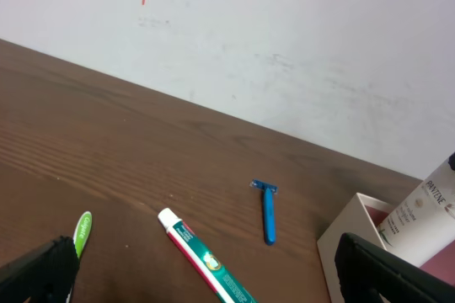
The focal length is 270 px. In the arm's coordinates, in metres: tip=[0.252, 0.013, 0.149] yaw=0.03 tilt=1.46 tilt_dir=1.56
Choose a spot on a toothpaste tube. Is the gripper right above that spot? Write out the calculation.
Toothpaste tube: pixel (223, 283)
Going straight down, the gripper lands: below the picture
Error right in the picture ≈ 0.070 m
Error up in the picture ≈ 0.086 m
Picture right, in the arm's axes = (cos(yaw), sin(yaw)) = (cos(0.03), sin(0.03)) = (1.000, 0.030)
Picture up, in the arm's axes = (-sin(yaw), cos(yaw)) = (-0.030, 1.000)
Move = error right * picture right + error up * picture up = 0.070 * (1.000, 0.030) + 0.086 * (-0.030, 1.000) = (0.067, 0.088) m
New position = tip + move = (0.252, 0.013) + (0.067, 0.088) = (0.319, 0.101) m
Length of the move = sqrt(0.067^2 + 0.088^2) = 0.111 m
Lined up (within 0.02 m)? 0.111 >= 0.02, so no
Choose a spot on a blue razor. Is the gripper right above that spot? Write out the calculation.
Blue razor: pixel (270, 188)
Going straight down, the gripper lands: below the picture
Error right in the picture ≈ 0.154 m
Error up in the picture ≈ 0.249 m
Picture right, in the arm's axes = (cos(yaw), sin(yaw)) = (cos(0.03), sin(0.03)) = (1.000, 0.030)
Picture up, in the arm's axes = (-sin(yaw), cos(yaw)) = (-0.030, 1.000)
Move = error right * picture right + error up * picture up = 0.154 * (1.000, 0.030) + 0.249 * (-0.030, 1.000) = (0.147, 0.254) m
New position = tip + move = (0.252, 0.013) + (0.147, 0.254) = (0.399, 0.267) m
Length of the move = sqrt(0.147^2 + 0.254^2) = 0.293 m
Lined up (within 0.02 m)? 0.293 >= 0.02, so no
